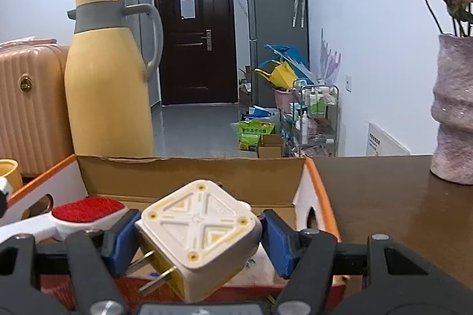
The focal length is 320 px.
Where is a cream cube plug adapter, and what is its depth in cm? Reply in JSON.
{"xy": [199, 232], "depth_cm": 11.6}
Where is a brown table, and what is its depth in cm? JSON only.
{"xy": [416, 217], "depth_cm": 34.0}
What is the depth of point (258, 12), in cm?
275.7
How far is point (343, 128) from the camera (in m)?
1.83
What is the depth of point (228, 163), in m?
0.40
